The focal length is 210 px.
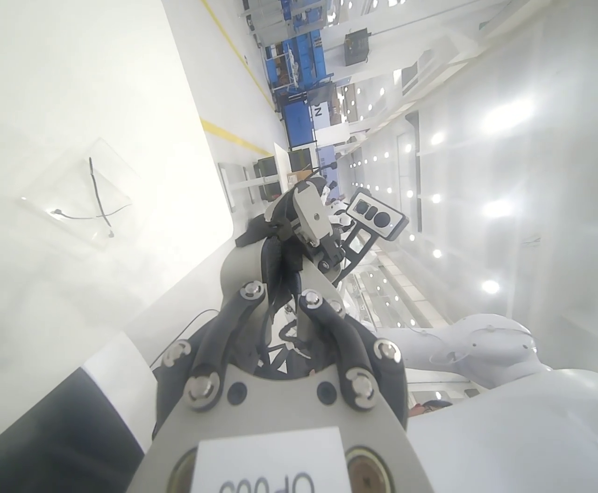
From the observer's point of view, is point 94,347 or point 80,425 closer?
point 94,347

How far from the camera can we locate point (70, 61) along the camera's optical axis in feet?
0.84

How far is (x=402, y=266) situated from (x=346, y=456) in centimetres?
683.9

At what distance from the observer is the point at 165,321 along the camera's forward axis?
44.28 inches

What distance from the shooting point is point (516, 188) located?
11.041 ft

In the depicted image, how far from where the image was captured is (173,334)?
3.817 feet

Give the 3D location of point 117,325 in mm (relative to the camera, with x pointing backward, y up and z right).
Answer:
(-261, -101, -214)

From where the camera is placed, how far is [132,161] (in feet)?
1.06

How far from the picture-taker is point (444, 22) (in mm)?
3813

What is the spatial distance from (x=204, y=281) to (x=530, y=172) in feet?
15.84

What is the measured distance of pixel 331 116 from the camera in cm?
571.0

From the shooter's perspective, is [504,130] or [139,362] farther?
[504,130]

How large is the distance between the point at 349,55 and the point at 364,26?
0.47m

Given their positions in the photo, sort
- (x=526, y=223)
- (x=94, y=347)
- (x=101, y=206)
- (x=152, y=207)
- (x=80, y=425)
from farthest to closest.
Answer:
(x=526, y=223), (x=80, y=425), (x=152, y=207), (x=101, y=206), (x=94, y=347)

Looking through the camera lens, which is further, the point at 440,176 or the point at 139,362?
the point at 440,176

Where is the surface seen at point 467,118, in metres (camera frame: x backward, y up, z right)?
(-3.999, 2.429, 3.459)

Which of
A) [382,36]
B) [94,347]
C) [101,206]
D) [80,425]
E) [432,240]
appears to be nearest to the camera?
[94,347]

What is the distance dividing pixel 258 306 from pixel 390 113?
693.7 centimetres

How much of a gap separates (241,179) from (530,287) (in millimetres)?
4707

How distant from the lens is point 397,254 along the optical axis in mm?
6203

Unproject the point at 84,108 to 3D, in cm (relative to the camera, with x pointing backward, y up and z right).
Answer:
(-26.6, 17.4, -25.9)

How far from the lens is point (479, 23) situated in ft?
11.76

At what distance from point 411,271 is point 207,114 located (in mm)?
5945
